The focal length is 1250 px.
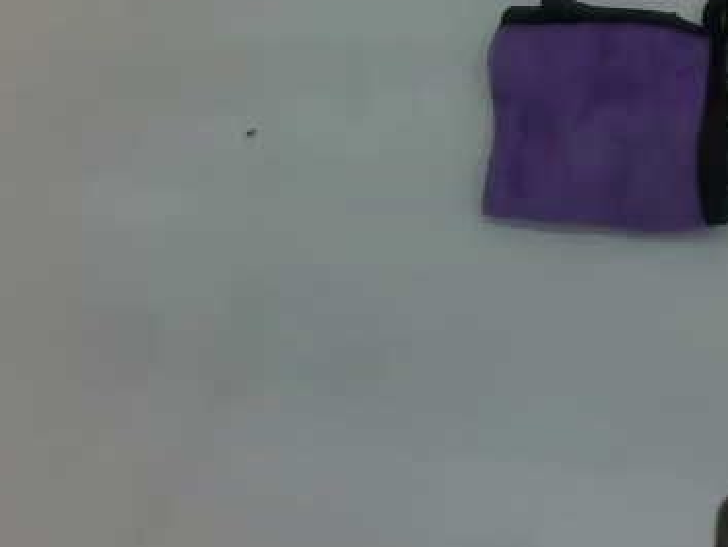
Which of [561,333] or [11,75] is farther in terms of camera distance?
[11,75]

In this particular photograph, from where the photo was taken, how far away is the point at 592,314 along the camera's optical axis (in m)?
0.524

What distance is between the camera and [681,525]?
1.556 feet

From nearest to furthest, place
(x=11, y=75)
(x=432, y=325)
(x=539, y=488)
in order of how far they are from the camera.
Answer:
(x=539, y=488)
(x=432, y=325)
(x=11, y=75)

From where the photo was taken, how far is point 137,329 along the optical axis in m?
0.546

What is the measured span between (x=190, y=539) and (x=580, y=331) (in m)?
0.177

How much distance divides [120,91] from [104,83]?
0.033 feet

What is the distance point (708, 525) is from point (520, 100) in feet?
0.682

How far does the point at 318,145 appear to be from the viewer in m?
0.584

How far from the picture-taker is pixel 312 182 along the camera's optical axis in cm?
57.4

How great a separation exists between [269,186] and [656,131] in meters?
0.177

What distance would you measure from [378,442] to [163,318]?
0.111m

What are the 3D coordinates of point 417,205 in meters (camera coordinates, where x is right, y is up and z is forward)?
(0.024, 0.031, 0.561)

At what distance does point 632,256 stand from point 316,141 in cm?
15.7

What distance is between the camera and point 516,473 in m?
0.493

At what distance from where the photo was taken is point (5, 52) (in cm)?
63.4

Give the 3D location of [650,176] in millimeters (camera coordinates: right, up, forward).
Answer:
(126, 43, 543)

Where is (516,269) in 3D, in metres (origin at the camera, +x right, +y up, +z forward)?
(0.066, 0.002, 0.539)

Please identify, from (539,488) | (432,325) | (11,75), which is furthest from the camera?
(11,75)

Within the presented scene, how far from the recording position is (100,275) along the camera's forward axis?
1.842 feet

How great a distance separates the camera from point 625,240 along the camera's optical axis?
540 mm

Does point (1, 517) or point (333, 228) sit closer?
point (1, 517)

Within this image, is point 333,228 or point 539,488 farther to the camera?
point 333,228
